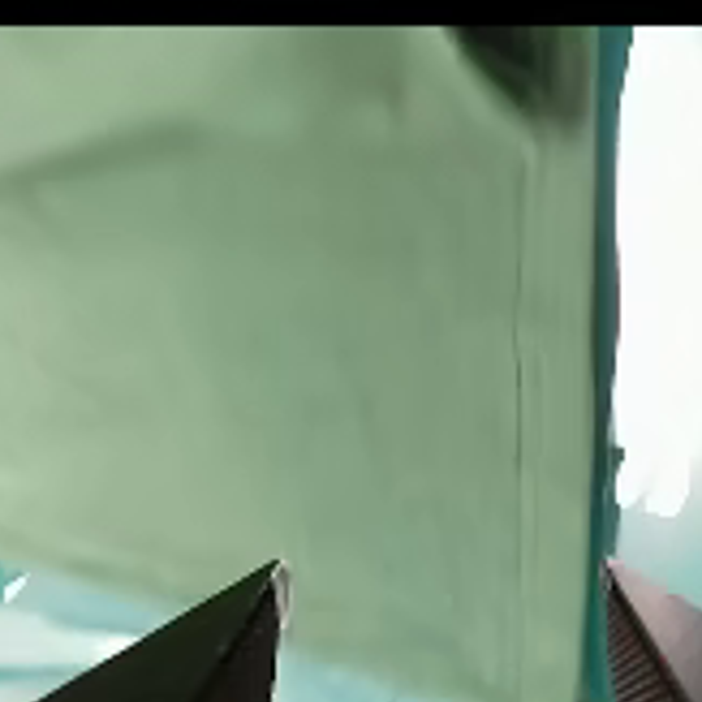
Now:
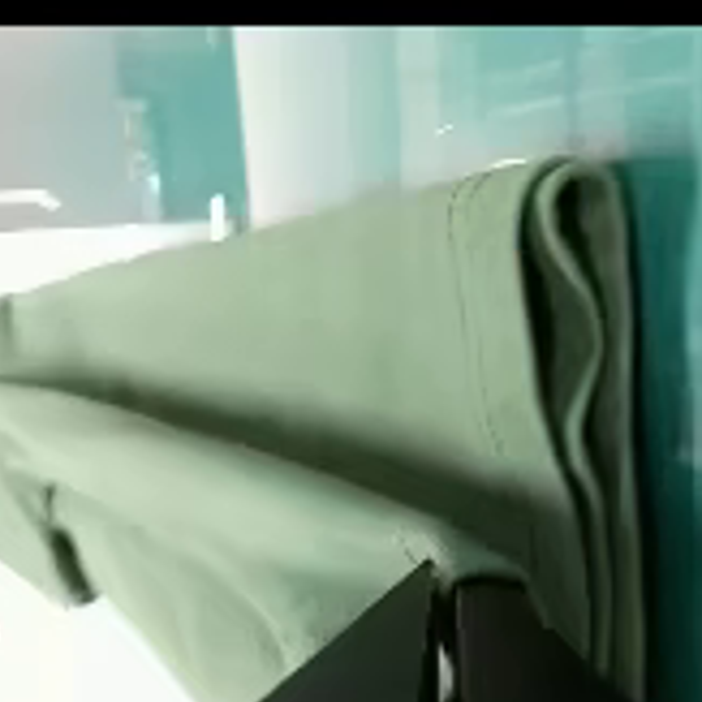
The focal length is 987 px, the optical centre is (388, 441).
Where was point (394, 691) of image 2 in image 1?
on the gripper
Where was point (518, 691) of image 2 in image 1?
on the gripper
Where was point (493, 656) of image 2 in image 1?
on the gripper
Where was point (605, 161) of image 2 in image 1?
out of view
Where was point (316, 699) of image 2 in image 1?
on the gripper
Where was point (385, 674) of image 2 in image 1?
on the gripper
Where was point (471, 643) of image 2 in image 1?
on the gripper
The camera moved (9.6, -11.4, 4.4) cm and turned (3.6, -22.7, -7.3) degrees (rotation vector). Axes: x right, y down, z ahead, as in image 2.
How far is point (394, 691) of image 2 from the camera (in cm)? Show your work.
Same point in image 1: it moves with the camera, so can't triangulate
Depth by eye: about 11.6 cm
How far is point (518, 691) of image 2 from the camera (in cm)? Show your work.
Same point in image 1: it moves with the camera, so can't triangulate
Depth by eye: about 11.7 cm
